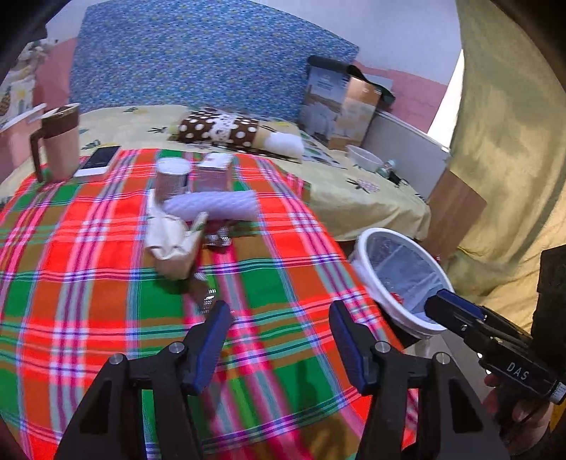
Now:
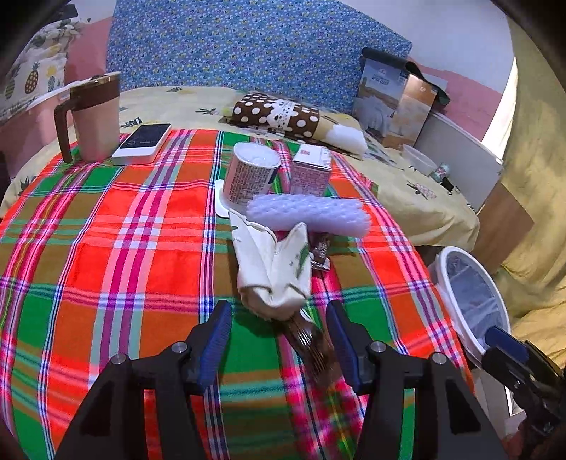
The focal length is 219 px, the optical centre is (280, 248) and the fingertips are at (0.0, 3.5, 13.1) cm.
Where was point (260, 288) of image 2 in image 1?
[154, 248]
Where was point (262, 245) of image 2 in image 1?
[172, 230]
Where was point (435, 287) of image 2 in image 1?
[349, 262]
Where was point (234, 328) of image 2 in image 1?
[152, 288]
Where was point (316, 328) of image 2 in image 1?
[208, 286]
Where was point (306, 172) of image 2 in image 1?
[208, 174]
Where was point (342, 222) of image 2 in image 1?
[233, 207]
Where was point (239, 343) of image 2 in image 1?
[154, 297]
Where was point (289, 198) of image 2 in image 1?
[195, 195]
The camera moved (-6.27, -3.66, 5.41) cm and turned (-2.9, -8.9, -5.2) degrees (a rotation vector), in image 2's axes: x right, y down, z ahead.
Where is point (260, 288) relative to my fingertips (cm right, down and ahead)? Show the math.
In image 1: (154, 248)
Lens distortion: too large to triangulate
Depth ≈ 11.5 cm
Right of the camera = (x − centre x) × depth / focal length = (260 − 280) × 11.5 / 219 = -1.1 cm
Down from the camera = (y − centre y) × depth / focal length = (288 − 248) × 11.5 / 219 = 2.1 cm
Offset = (right, down, depth) − fingertips = (-1.1, 2.1, 11.5) − (0.0, 3.5, 13.1) = (-1.1, -1.4, -1.6) cm
Would closing now pinch that exact spot? maybe
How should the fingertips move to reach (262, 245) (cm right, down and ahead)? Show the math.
In image 1: (172, 230)
Lens distortion: too large to triangulate
Depth ≈ 13.8 cm
Right of the camera = (x − centre x) × depth / focal length = (262 − 280) × 13.8 / 219 = -1.1 cm
Down from the camera = (y − centre y) × depth / focal length = (245 − 248) × 13.8 / 219 = -0.2 cm
Offset = (right, down, depth) − fingertips = (-1.1, -0.2, 13.8) − (0.0, 3.5, 13.1) = (-1.1, -3.7, 0.7) cm
Would closing now pinch that exact spot? no
